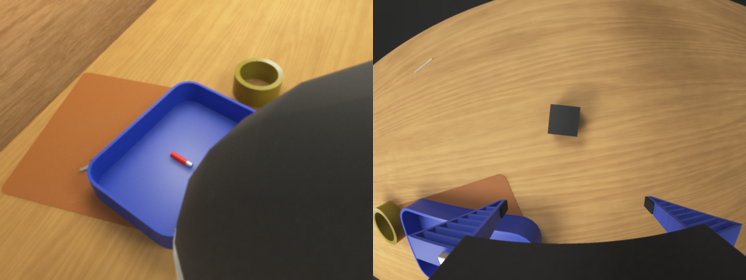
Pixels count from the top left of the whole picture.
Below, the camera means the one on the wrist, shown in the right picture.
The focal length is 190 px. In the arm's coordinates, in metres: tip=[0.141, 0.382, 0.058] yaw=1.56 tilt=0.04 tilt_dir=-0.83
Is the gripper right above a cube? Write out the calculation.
Cube: pixel (563, 120)
Where the gripper would land: (573, 163)
Error right in the picture ≈ -0.013 m
Error up in the picture ≈ 0.062 m
Picture right, in the arm's axes = (cos(yaw), sin(yaw)) = (cos(1.56), sin(1.56)) = (0.011, 1.000)
Picture up, in the arm's axes = (-sin(yaw), cos(yaw)) = (-1.000, 0.011)
Move = error right × picture right + error up × picture up = -0.013 × (0.011, 1.000) + 0.062 × (-1.000, 0.011) = (-0.062, -0.012) m
New position = tip + move = (0.141, 0.382) + (-0.062, -0.012) = (0.079, 0.370) m
Length of the move = √((-0.062)² + (-0.012)²) = 0.063 m
Lined up (within 0.02 m)? 0.063 ≥ 0.02, so no
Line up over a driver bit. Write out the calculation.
Driver bit: pixel (423, 65)
Where the gripper would land: (573, 163)
Error right in the picture ≈ -0.266 m
Error up in the picture ≈ 0.174 m
Picture right, in the arm's axes = (cos(yaw), sin(yaw)) = (cos(1.56), sin(1.56)) = (0.011, 1.000)
Picture up, in the arm's axes = (-sin(yaw), cos(yaw)) = (-1.000, 0.011)
Move = error right × picture right + error up × picture up = -0.266 × (0.011, 1.000) + 0.174 × (-1.000, 0.011) = (-0.177, -0.264) m
New position = tip + move = (0.141, 0.382) + (-0.177, -0.264) = (-0.036, 0.118) m
Length of the move = √((-0.177)² + (-0.264)²) = 0.318 m
Lined up already (within 0.02 m)? 0.318 ≥ 0.02, so no
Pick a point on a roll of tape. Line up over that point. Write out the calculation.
Roll of tape: pixel (392, 219)
Where the gripper would land: (573, 163)
Error right in the picture ≈ -0.386 m
Error up in the picture ≈ -0.131 m
Picture right, in the arm's axes = (cos(yaw), sin(yaw)) = (cos(1.56), sin(1.56)) = (0.011, 1.000)
Picture up, in the arm's axes = (-sin(yaw), cos(yaw)) = (-1.000, 0.011)
Move = error right × picture right + error up × picture up = -0.386 × (0.011, 1.000) + (-0.131) × (-1.000, 0.011) = (0.127, -0.387) m
New position = tip + move = (0.141, 0.382) + (0.127, -0.387) = (0.268, -0.005) m
Length of the move = √(0.127² + (-0.387)²) = 0.407 m
Lined up already (within 0.02 m)? 0.407 ≥ 0.02, so no
